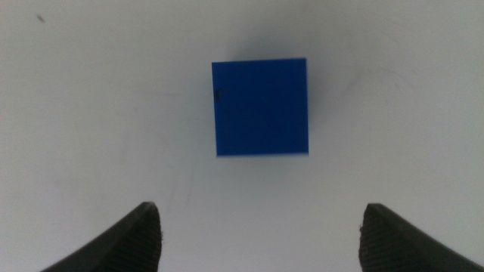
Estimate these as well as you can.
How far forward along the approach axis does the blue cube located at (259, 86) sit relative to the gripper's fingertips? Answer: about 7.5 cm
